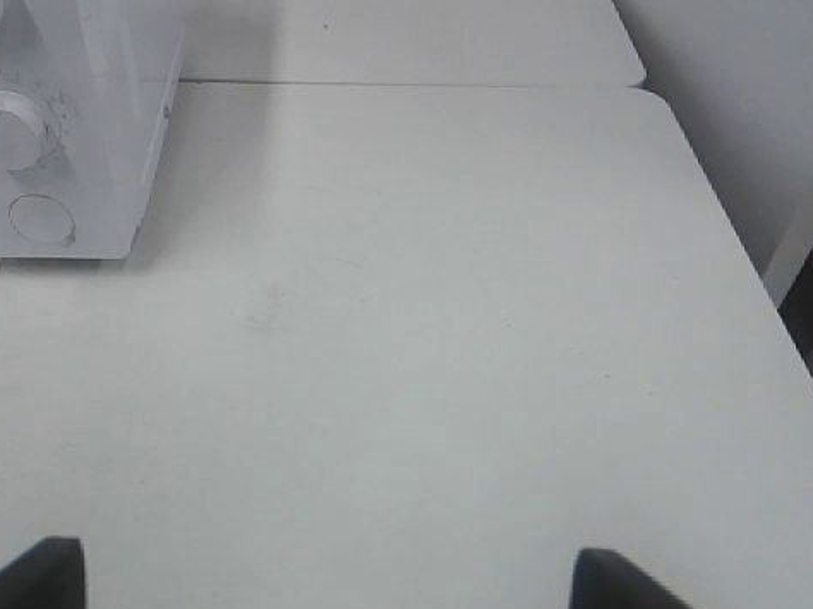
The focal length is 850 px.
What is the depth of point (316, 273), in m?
0.53
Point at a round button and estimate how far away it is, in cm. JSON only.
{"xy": [42, 218], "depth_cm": 49.8}
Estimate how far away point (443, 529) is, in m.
0.41
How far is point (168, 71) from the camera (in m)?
0.64
